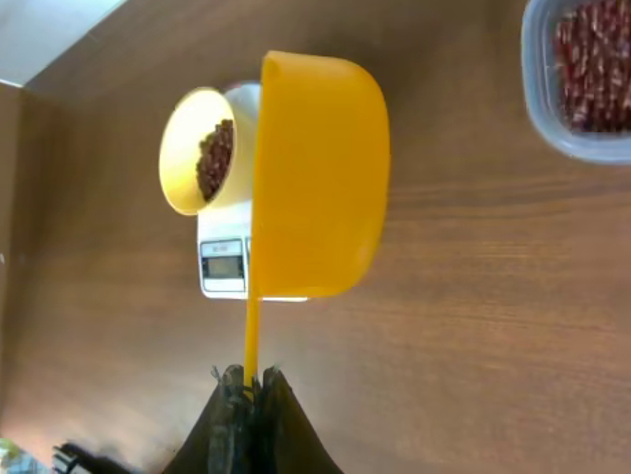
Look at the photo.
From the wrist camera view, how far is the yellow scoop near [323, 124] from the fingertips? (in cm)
6.5 cm.
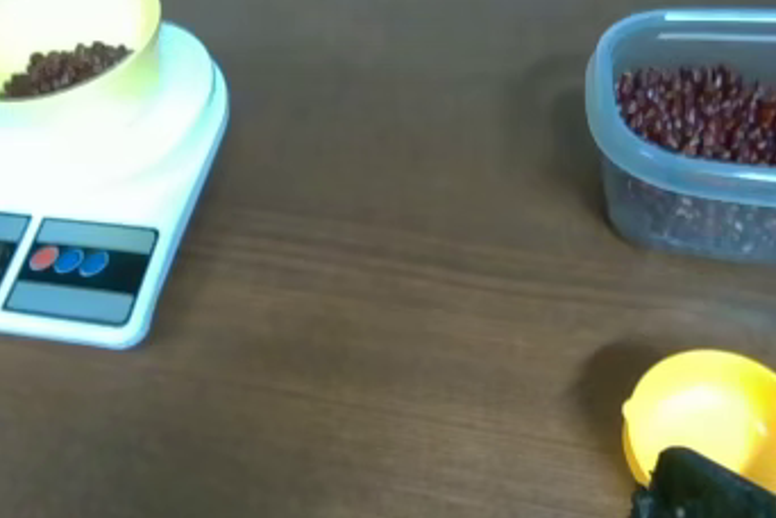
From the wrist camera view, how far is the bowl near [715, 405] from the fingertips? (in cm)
25.6 cm.
